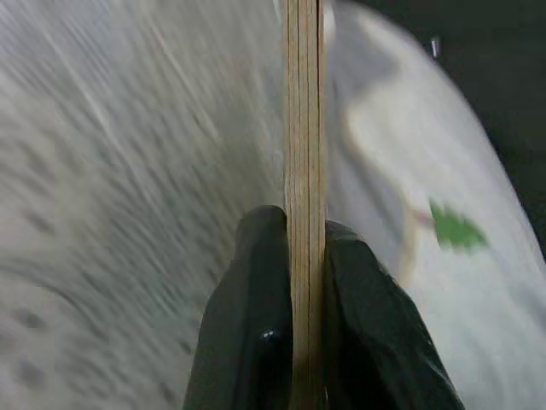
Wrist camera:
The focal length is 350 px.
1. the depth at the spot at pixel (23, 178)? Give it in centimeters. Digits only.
14
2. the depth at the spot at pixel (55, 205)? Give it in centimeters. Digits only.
15
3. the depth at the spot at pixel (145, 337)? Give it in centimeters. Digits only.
15
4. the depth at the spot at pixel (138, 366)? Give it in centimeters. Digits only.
15
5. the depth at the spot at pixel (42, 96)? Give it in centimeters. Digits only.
17
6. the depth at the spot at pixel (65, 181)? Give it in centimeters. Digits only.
16
